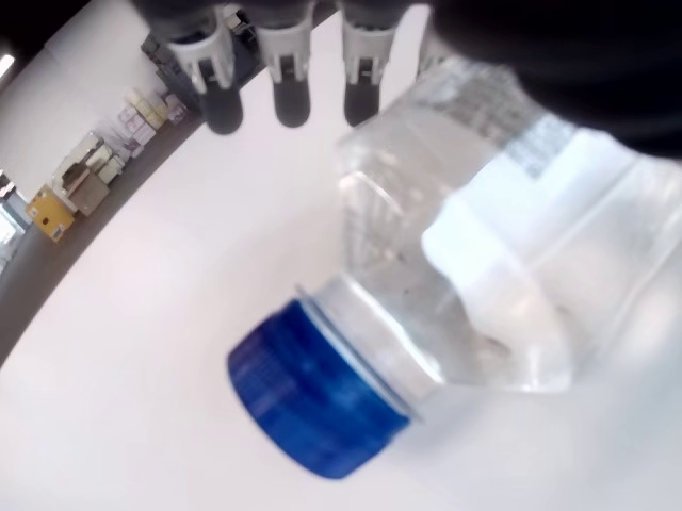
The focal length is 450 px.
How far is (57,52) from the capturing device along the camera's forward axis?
15.625 ft

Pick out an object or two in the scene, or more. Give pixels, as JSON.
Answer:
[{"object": "blue cap", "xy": [317, 396]}]
